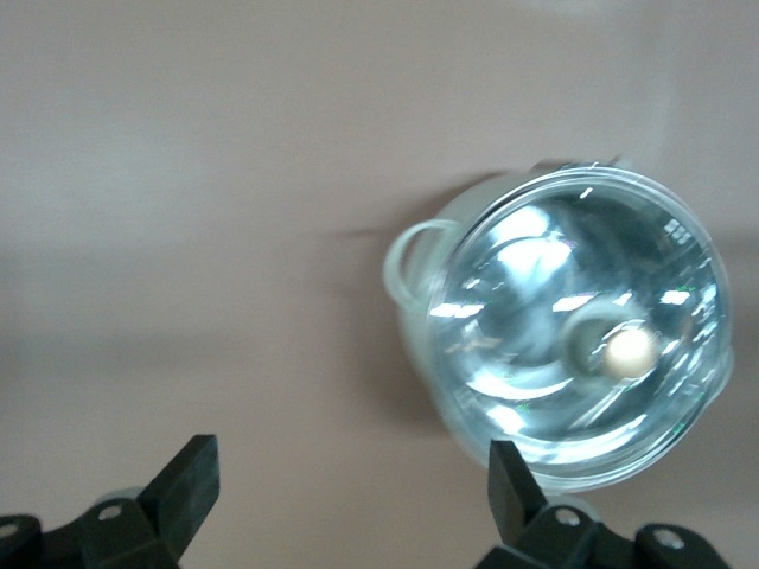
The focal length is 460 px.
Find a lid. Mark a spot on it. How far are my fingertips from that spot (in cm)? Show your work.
Where the fingertips would meet: at (354, 463), depth ≈ 16.4 cm
Lid: at (578, 314), depth ≈ 35.2 cm
Ahead = object depth − fingertip depth = 35.2 − 16.4 = 18.8 cm
Right of the fingertips ≈ 16.0 cm
Down from the fingertips ≈ -4.3 cm
Total distance = √(ahead² + right² + down²) = √(18.8² + 16.0² + (-4.3)²) = 25.1 cm
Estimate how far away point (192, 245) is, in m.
0.443
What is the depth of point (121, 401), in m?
0.460
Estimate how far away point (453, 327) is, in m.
0.380
